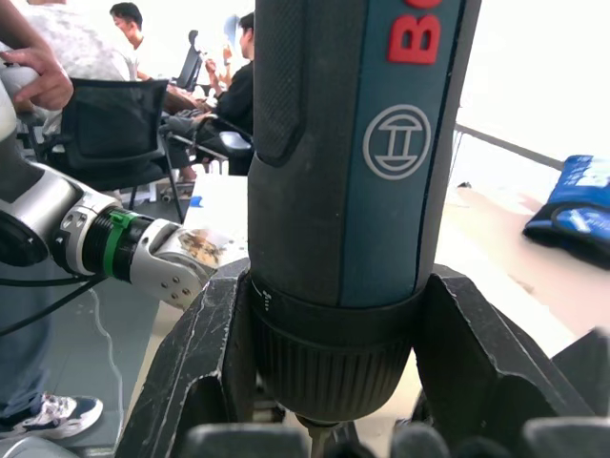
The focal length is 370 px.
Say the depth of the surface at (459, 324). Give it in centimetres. Its depth is about 6.7 cm.
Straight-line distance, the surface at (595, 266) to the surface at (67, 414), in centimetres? ~115.5 cm
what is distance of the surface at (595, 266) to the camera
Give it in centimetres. 51.6 cm or so.
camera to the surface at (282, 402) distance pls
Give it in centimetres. Roughly 8.6 cm.
